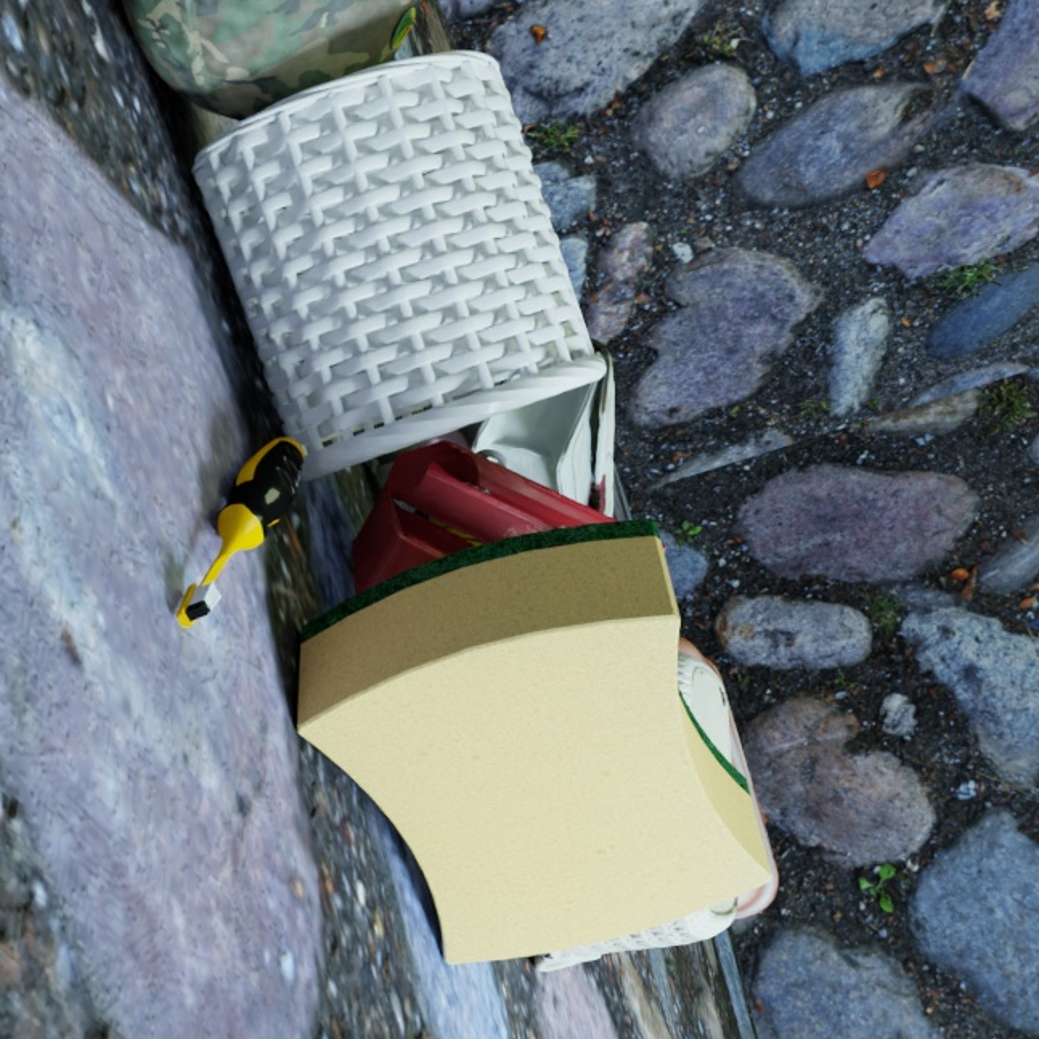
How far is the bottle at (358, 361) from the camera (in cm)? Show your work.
Opposite edges: (321, 262), (321, 477)
Actual size across the view ≈ 15.1 cm
Apparent size = 477 − 262 = 215 px
Focal length ≈ 1470 px
Distance = focal length × actual size / apparent size = 1470 × 15.1 / 215 = 103.2 cm
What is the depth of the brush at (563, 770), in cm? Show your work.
Opposite edges: (465, 549), (608, 950)
Actual size across the view ≈ 23.1 cm
Apparent size = √((608 − 465)² + (950 − 549)²) = 426 px
Distance = focal length × actual size / apparent size = 1470 × 23.1 / 426 = 79.7 cm
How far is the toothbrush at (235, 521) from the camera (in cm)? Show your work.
Opposite edges: (279, 437), (190, 627)
Actual size across the view ≈ 10.0 cm
Apparent size = √((279 − 190)² + (627 − 437)²) = 210 px
Distance = focal length × actual size / apparent size = 1470 × 10.0 / 210 = 70.0 cm
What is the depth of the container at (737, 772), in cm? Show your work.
Opposite edges: (697, 658), (551, 971)
Actual size across the view ≈ 25.9 cm
Apparent size = √((697 − 551)² + (971 − 658)²) = 345 px
Distance = focal length × actual size / apparent size = 1470 × 25.9 / 345 = 110.4 cm
